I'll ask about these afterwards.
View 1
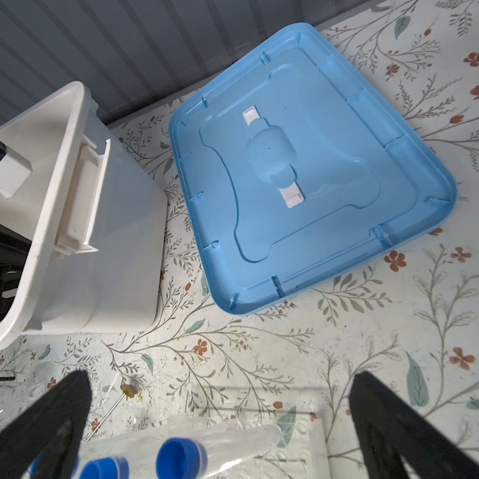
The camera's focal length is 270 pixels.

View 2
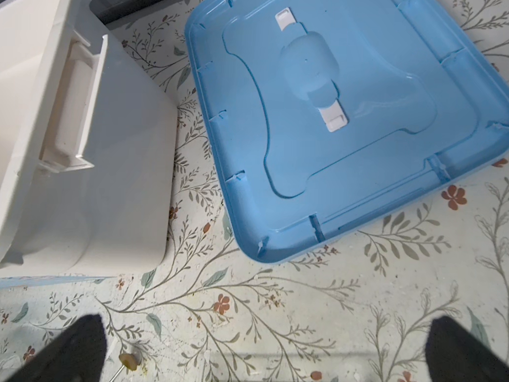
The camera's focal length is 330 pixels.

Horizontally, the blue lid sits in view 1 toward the right.
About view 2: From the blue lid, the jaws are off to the left as seen in the photo.
